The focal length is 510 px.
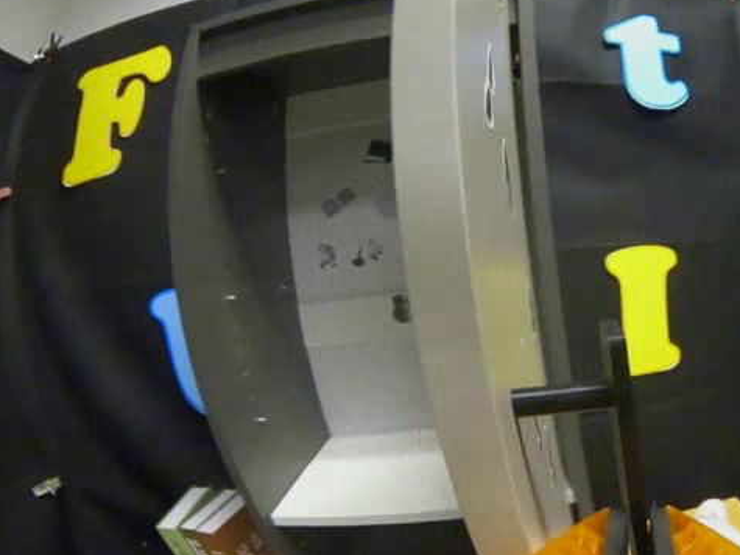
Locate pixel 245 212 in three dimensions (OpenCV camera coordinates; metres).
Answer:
(-0.174, -0.093, 0.669)

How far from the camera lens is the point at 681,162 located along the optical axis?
99.5 centimetres

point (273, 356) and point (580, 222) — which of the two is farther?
point (580, 222)

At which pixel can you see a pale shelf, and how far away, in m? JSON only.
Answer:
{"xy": [371, 482], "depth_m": 0.610}

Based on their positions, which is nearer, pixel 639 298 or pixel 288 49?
pixel 288 49

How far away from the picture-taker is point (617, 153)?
1.018m

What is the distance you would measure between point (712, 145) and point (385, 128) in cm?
80.1

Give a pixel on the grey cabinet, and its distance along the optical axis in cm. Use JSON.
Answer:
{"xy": [239, 307], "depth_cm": 63.2}

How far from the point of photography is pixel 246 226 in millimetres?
673

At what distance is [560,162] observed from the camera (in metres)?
1.034

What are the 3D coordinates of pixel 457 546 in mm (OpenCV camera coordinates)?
(87, 468, 690)

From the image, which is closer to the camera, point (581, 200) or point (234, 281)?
point (234, 281)

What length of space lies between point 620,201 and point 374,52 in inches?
28.72

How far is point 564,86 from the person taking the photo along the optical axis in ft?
3.357

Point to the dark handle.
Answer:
(616, 401)

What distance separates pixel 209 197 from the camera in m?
0.573

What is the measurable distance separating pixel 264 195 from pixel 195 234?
21.7 cm

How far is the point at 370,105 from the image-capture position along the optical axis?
79.6 centimetres

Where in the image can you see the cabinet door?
(457, 183)

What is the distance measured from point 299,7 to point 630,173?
2.801 ft

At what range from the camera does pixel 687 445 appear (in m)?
1.025
